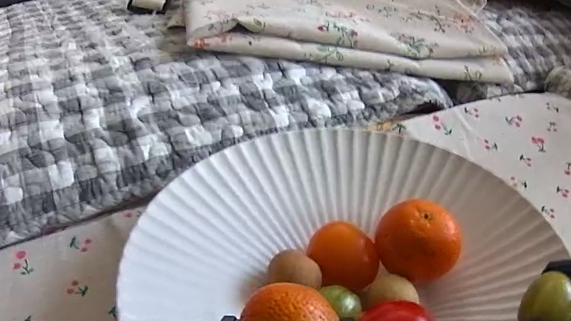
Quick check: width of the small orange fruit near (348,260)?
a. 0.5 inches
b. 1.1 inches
b.

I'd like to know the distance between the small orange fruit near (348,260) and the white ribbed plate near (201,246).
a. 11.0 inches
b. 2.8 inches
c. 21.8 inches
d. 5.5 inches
b.

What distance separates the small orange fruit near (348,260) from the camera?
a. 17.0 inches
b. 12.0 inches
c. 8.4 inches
c.

